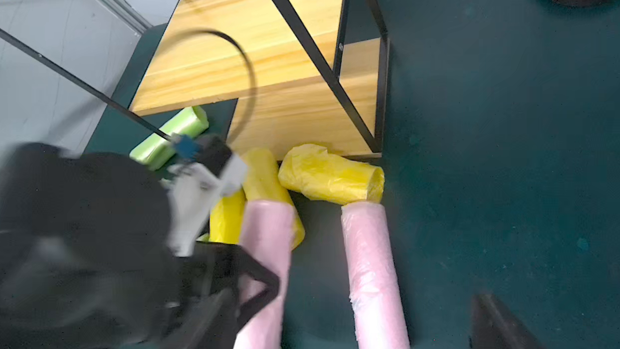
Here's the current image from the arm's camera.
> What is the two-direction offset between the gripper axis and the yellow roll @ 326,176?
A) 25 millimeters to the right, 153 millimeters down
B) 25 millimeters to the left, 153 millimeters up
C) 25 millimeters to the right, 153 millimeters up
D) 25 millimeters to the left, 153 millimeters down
D)
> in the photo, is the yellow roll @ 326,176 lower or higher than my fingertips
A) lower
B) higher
B)
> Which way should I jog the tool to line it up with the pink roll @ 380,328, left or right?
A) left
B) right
B)
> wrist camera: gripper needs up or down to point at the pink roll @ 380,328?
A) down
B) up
A)
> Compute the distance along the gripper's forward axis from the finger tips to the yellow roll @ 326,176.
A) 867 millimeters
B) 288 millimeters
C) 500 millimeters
B)
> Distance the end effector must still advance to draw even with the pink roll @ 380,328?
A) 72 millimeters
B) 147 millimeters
B)
